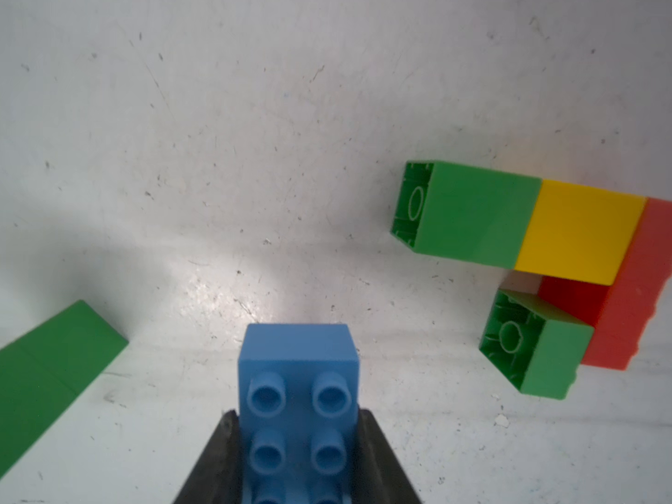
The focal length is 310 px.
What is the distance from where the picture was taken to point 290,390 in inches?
3.15

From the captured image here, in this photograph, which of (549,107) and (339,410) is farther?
(549,107)

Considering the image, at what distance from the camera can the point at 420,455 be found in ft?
0.602

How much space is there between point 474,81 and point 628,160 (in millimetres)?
78

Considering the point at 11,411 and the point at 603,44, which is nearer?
the point at 11,411

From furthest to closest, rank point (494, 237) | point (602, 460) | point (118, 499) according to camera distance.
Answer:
point (602, 460) > point (118, 499) > point (494, 237)

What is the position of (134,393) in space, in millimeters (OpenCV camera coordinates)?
(-109, 72, 156)

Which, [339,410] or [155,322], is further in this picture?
[155,322]

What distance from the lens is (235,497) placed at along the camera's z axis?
0.258 feet

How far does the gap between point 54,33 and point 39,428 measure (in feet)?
0.468

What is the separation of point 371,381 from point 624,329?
0.106 m

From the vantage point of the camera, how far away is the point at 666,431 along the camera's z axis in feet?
0.639

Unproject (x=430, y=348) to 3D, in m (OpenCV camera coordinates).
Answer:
(0.047, 0.046, 0.168)

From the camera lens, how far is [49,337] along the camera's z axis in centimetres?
11.6

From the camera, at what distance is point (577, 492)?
0.657 ft

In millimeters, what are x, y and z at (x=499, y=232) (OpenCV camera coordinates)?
(59, -7, 122)

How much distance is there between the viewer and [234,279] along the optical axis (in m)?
0.148

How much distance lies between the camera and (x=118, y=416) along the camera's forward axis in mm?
158

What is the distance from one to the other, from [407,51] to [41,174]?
169mm

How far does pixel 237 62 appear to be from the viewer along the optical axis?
4.95 inches

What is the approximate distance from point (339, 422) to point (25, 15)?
186 millimetres

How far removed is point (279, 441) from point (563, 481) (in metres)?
0.202

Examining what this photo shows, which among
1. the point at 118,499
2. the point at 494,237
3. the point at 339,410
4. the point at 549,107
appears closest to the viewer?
the point at 339,410
